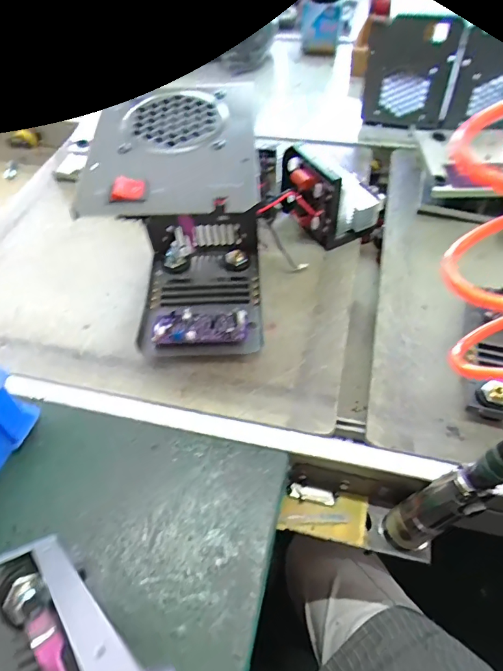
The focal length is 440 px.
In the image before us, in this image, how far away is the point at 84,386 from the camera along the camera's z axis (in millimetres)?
517

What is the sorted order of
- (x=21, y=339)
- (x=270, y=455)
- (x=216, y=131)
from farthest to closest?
1. (x=21, y=339)
2. (x=270, y=455)
3. (x=216, y=131)

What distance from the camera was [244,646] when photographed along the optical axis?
0.353 metres

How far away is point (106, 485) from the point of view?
442 mm

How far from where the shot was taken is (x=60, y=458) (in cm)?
46.1

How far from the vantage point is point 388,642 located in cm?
49.2

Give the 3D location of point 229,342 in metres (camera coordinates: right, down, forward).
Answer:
(-0.026, 0.009, 0.521)

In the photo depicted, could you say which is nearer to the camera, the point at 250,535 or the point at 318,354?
the point at 250,535

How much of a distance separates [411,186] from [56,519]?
2.201ft

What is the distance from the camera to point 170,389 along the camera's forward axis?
0.509 m

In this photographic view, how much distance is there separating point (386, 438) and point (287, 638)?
2.409 ft

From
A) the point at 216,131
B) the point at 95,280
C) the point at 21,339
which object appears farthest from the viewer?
the point at 95,280

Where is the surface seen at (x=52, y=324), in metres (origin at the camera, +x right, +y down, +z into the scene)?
(-0.265, -0.014, 0.589)

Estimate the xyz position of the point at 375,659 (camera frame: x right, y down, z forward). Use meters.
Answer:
(0.136, 0.355, 0.483)

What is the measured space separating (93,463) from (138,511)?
2.89 inches

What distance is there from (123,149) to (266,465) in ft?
1.060

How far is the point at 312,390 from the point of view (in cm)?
50.5

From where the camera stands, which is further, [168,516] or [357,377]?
[357,377]

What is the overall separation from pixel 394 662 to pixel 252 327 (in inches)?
15.57

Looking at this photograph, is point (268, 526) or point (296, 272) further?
point (296, 272)

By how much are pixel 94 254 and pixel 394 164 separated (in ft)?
1.721

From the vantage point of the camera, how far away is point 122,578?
38.6cm

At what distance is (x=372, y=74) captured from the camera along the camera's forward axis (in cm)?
79.5
